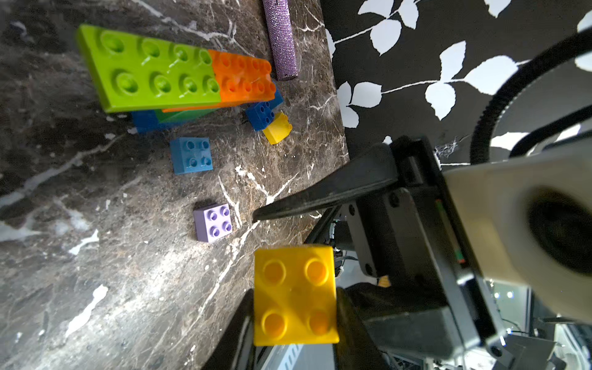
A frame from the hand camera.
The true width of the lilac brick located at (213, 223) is 36 millimetres.
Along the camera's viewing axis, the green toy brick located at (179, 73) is 117 millimetres out.
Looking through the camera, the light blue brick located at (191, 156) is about 204 millimetres away.
